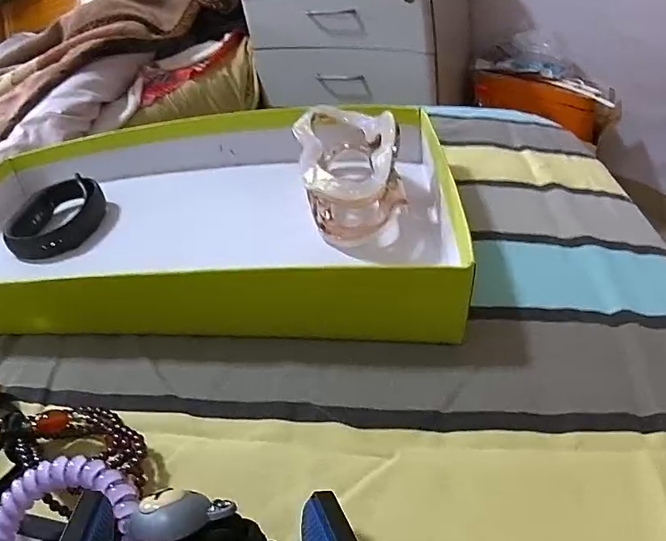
**please estimate depth for point 239,115
In cm, please.**
28.3 centimetres

**Give the depth of point 405,78 relative to the camera. In cm, please.**
92.5 centimetres

**need distance point 91,512 to point 261,71
In cm, please.**
107.4 centimetres

**camera to point 27,19 distance pls
In cm, please.**
168.4 centimetres

**In three-dimensional space, how far apart are point 27,19 and point 405,78, in cm?**
174.2 centimetres

